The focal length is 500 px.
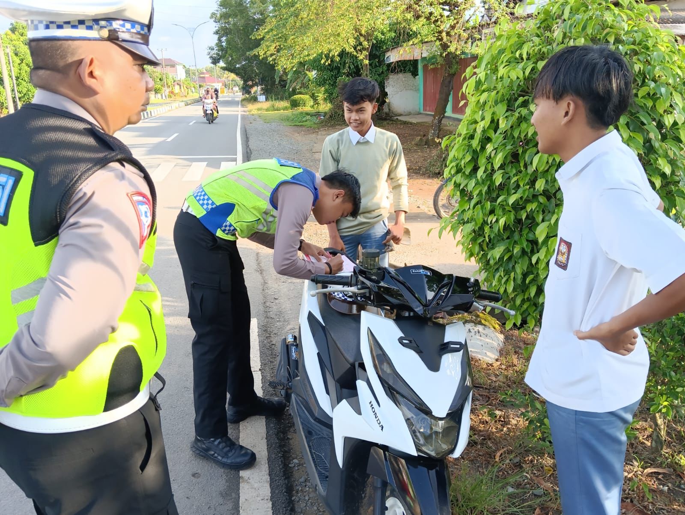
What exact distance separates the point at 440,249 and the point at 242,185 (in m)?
4.27

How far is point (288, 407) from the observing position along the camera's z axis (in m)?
3.21

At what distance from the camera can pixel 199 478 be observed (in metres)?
2.60

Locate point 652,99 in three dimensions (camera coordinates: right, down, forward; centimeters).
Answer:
(151, -77, 243)

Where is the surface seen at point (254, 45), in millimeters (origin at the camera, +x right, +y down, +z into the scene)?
(-8040, -19519, 45719)

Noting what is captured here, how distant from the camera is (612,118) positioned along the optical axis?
1444mm

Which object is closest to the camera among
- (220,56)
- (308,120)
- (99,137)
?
(99,137)

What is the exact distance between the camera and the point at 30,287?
43.9 inches

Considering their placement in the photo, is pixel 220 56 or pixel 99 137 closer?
pixel 99 137

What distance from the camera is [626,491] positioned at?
237 centimetres

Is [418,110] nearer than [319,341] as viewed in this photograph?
No

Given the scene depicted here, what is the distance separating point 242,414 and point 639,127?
270 centimetres

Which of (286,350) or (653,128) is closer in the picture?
(653,128)

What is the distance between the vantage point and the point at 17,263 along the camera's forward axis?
1099 mm

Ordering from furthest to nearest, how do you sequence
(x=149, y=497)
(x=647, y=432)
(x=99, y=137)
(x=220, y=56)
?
(x=220, y=56)
(x=647, y=432)
(x=149, y=497)
(x=99, y=137)

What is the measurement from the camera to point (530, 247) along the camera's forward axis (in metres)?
2.89

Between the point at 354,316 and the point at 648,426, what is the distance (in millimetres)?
1886

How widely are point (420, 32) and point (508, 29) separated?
8.79 m

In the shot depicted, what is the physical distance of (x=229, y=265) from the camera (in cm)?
257

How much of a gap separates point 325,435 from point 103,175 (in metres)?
1.55

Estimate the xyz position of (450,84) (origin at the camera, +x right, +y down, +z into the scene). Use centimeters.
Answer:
(274, -439, 1266)

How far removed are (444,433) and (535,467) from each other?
128cm

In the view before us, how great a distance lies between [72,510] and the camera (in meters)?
1.29
